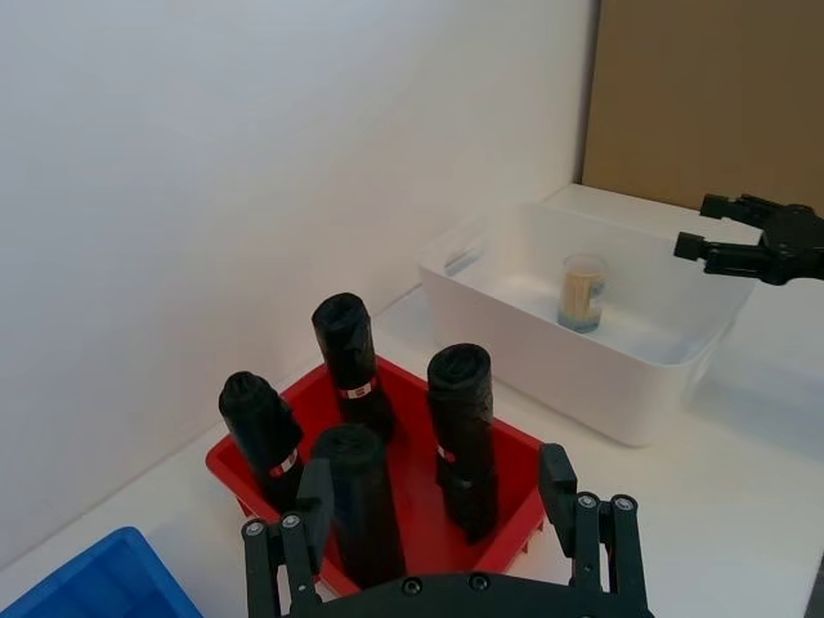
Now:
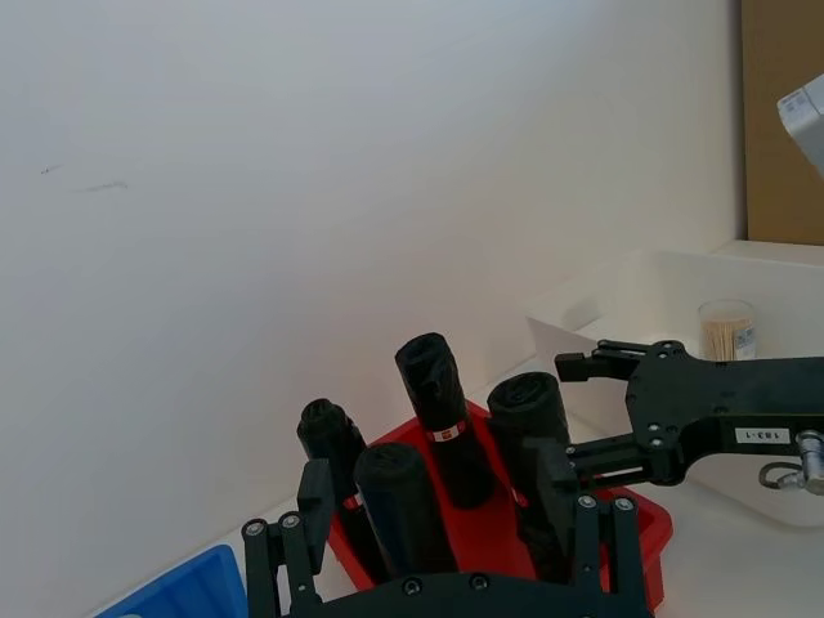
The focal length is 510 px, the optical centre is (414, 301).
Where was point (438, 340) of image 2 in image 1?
[355, 302]
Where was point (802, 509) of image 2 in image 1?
[641, 434]
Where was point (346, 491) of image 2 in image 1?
[274, 461]
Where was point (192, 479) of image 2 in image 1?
[59, 453]
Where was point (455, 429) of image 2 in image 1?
[368, 386]
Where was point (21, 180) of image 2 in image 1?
out of view
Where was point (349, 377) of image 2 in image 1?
[236, 327]
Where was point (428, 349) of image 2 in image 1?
[347, 313]
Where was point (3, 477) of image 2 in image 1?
out of view
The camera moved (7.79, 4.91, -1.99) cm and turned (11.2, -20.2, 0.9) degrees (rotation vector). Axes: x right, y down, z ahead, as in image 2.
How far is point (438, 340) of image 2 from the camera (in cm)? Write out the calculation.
Same point in image 1: (355, 302)
Lens distortion: small
With the camera's turn undone = (355, 302) rotated by (-11.2, 20.2, -0.9) degrees = (539, 405)
Parallax in x = 539 - 438 = 101 px
Pixels from centre = 539 - 414 = 125 px
Depth = (focal length * move right - pixels from centre * move ahead) / parallax = (510 * 7.79 - 125 * (-1.99)) / 101 = (3972.9 - (-248.75)) / 101 = 4221.65 / 101 = 41.8 cm
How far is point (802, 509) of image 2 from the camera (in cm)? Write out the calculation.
Same point in image 1: (641, 434)
Lens distortion: small
With the camera's turn undone = (641, 434) rotated by (-11.2, 20.2, -0.9) degrees = (952, 601)
Parallax in x = 952 - 802 = 150 px
Pixels from centre = 952 - 414 = 538 px
Depth = (focal length * move right - pixels from centre * move ahead) / parallax = (510 * 7.79 - 538 * (-1.99)) / 150 = (3972.9 - (-1070.62)) / 150 = 5043.52 / 150 = 33.6 cm
